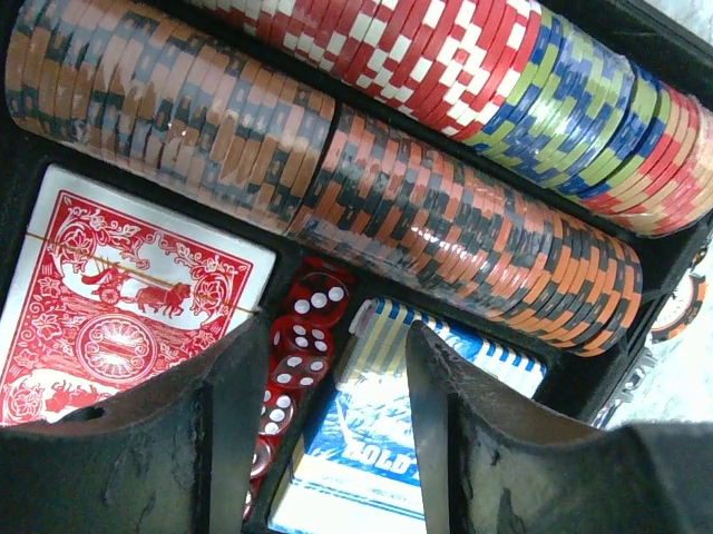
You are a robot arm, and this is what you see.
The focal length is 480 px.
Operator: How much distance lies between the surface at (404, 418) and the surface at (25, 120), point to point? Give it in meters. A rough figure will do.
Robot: 0.13 m
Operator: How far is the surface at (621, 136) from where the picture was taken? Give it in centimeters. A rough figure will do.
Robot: 12 cm
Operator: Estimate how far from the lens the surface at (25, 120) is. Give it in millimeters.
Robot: 109 mm
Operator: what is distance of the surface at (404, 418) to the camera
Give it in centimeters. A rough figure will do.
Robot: 16 cm
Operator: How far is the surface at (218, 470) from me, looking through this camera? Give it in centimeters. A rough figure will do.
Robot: 9 cm
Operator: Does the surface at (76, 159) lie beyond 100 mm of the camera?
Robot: yep
